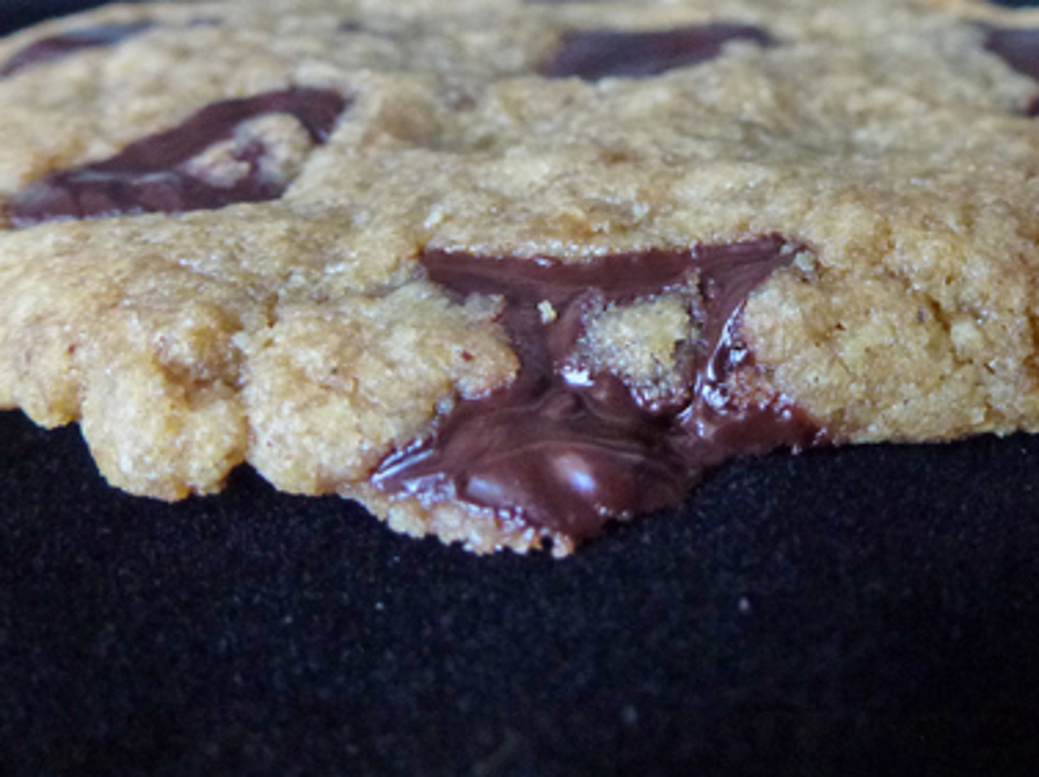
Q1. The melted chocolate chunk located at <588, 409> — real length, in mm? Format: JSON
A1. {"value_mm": 27}

